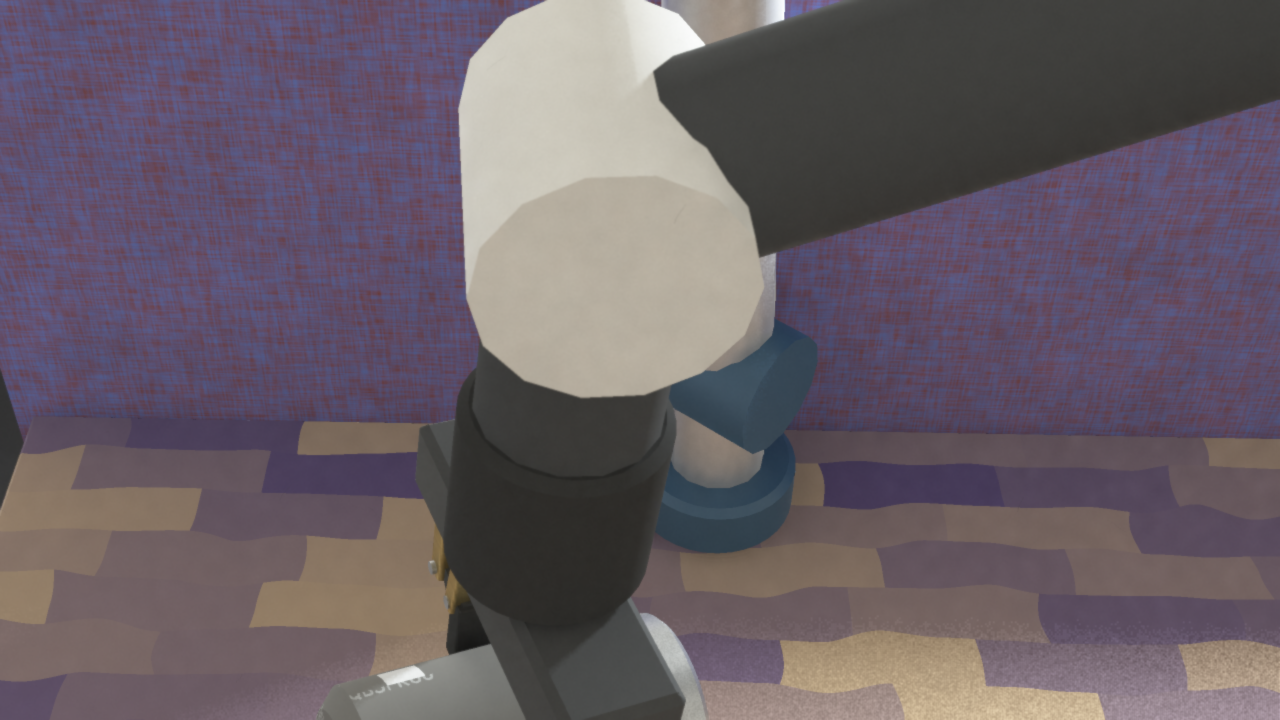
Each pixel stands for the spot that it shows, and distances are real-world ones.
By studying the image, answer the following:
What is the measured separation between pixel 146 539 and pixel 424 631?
0.531ft

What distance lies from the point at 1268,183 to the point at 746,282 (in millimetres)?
569

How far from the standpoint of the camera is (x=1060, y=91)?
0.365 m

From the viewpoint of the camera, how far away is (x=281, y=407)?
97.2cm

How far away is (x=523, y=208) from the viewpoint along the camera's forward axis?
1.175 ft

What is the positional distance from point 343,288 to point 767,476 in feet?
0.801

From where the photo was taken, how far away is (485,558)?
1.488 feet

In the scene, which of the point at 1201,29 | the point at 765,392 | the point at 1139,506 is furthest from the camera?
the point at 1139,506

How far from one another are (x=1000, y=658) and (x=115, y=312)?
1.628ft

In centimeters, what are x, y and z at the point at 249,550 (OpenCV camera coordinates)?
(-20.5, 10.0, 90.7)

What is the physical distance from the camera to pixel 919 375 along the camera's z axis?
0.955 meters

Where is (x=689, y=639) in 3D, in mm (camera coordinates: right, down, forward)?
(25, 141, 874)

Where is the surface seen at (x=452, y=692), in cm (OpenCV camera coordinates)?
(-5.7, 10.1, 52.3)

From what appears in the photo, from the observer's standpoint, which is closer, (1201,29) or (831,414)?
(1201,29)

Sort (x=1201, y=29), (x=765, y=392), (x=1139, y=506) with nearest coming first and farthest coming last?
(x=1201, y=29)
(x=765, y=392)
(x=1139, y=506)

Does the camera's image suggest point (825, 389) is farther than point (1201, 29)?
Yes

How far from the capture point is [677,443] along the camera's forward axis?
2.939 feet

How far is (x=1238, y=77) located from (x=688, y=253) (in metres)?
0.122

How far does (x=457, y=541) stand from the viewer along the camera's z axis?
0.462m

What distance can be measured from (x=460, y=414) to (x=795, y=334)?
42.4cm

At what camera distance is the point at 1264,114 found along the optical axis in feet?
2.735

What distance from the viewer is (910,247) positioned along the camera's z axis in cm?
89.1
